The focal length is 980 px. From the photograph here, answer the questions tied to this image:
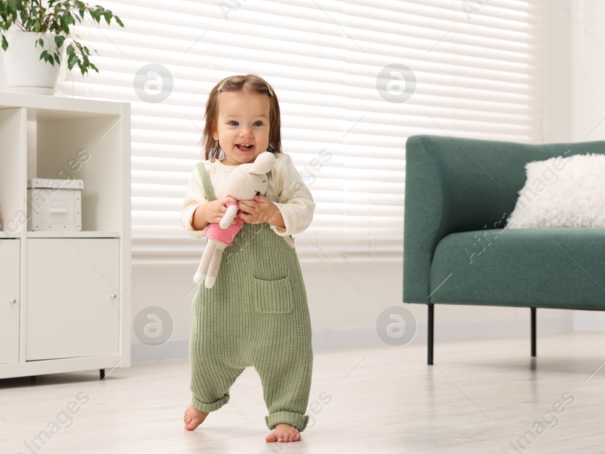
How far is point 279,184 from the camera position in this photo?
1826mm

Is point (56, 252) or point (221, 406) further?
point (56, 252)

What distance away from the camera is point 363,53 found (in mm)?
3984

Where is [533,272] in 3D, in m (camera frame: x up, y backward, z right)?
(-0.13, -2.82, 0.66)

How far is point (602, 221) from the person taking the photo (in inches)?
120

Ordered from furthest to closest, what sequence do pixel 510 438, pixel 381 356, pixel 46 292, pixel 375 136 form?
pixel 375 136 > pixel 381 356 > pixel 46 292 > pixel 510 438

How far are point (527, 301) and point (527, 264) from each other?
4.5 inches

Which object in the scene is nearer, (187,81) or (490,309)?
(187,81)

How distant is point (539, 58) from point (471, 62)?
18.6 inches

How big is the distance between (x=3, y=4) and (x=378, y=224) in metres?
1.87

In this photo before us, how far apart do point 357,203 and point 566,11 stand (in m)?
1.73

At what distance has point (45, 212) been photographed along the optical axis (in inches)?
106

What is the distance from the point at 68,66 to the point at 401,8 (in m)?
1.80

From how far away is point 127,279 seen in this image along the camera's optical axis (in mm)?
2815

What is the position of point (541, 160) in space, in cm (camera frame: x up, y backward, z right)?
(23, -340, 83)

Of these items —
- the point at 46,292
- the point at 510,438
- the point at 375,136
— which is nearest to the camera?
the point at 510,438

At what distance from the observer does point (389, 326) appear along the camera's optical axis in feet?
13.3

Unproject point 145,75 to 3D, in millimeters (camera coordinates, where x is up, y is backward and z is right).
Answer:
(511, -3281, -531)

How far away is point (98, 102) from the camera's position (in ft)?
9.11

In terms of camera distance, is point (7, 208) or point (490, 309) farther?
point (490, 309)

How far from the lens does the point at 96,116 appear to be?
9.37 ft

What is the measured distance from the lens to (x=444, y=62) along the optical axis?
433 cm

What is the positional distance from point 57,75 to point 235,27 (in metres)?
0.92
